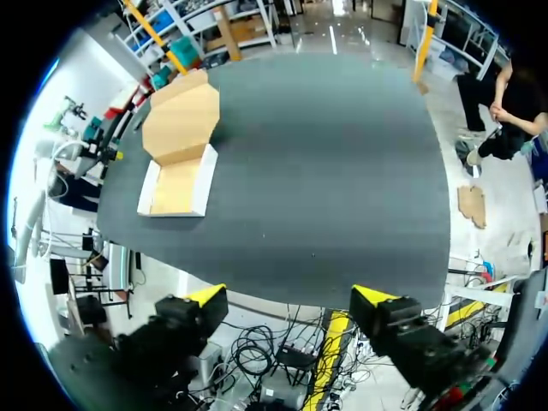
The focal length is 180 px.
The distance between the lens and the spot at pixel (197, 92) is 11in.
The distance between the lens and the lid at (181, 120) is 12in.
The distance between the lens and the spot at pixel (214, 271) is 12in.
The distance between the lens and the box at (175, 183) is 14in.
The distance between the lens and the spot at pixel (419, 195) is 10in.
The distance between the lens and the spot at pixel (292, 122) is 13in.
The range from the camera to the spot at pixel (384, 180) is 11in.
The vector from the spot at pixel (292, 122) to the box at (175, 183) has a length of 12in.
